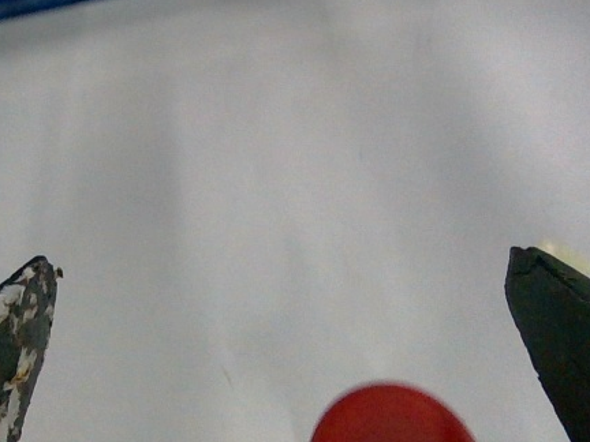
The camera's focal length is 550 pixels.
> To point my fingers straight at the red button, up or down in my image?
down
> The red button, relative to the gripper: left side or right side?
right
